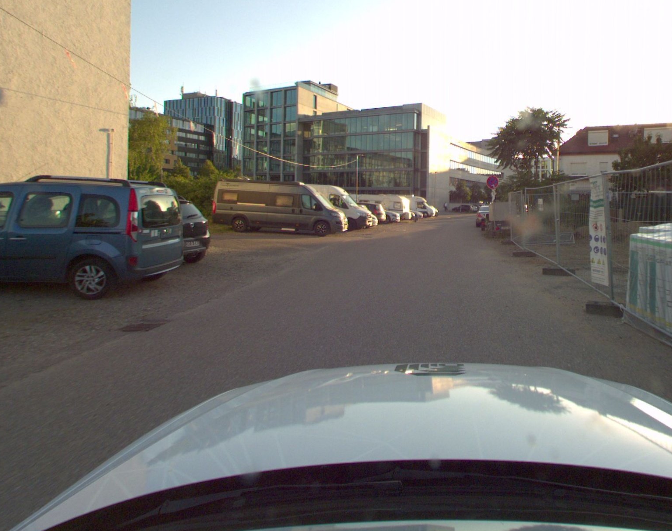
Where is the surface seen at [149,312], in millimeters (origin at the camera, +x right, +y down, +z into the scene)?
(-2577, 606, 6993)

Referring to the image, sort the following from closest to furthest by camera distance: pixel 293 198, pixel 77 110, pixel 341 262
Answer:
pixel 341 262 → pixel 77 110 → pixel 293 198

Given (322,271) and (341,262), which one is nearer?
(322,271)

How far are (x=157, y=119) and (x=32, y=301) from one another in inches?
1058

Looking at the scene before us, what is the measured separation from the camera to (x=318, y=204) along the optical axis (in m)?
20.6

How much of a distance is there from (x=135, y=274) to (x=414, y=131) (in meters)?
71.1

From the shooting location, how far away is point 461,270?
30.9ft

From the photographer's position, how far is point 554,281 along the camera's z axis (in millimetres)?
7760

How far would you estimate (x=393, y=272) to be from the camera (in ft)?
31.2

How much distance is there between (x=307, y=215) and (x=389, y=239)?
4392 millimetres

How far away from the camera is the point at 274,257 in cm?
1255

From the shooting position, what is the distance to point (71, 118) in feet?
45.3

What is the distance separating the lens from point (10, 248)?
7584 mm

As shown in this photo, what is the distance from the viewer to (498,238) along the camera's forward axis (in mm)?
18013

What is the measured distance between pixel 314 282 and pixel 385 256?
415 centimetres

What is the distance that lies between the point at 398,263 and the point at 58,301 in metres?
6.64

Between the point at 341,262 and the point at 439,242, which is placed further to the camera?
the point at 439,242

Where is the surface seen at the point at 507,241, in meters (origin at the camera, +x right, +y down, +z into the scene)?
(6.58, -0.81, 15.26)

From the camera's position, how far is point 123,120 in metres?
15.1

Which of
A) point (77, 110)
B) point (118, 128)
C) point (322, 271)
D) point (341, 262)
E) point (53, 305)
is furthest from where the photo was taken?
point (118, 128)

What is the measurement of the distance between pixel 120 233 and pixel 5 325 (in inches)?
70.4

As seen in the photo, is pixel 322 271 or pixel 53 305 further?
pixel 322 271

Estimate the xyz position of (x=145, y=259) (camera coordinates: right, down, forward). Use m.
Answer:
(-2.96, -0.16, 7.76)
